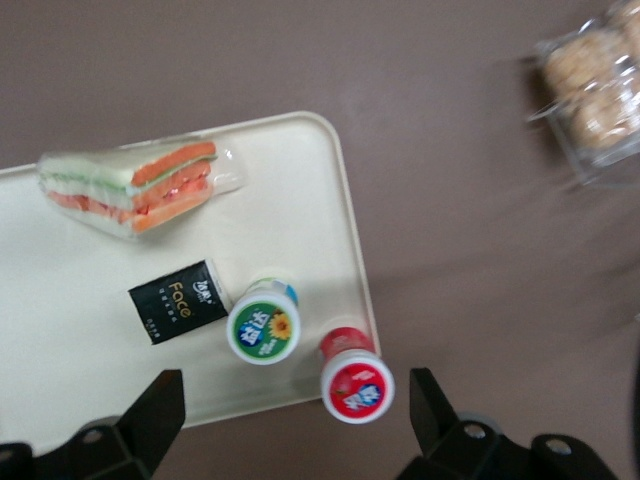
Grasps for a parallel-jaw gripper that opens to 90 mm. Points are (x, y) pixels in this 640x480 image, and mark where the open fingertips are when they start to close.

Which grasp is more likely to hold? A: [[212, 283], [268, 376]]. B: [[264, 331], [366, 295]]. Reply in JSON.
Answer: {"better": "A", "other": "finger_hits_object"}

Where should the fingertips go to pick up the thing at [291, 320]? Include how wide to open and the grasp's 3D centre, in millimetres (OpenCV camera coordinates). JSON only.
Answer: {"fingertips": [[220, 305], [311, 329]], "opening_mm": 76, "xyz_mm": [-47, 62, 312]}

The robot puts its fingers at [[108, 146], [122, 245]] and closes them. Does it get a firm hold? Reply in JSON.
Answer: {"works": true}

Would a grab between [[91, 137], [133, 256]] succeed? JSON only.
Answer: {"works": true}

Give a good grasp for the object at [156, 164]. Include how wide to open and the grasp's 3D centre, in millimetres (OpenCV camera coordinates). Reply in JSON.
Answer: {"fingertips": [[93, 135], [123, 257]], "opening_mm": 90, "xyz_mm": [-156, -31, 277]}

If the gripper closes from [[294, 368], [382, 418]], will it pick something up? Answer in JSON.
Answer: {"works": true}

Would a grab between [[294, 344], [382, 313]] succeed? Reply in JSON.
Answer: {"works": false, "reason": "slips"}

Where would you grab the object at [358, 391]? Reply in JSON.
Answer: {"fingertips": [[309, 388], [396, 360]]}

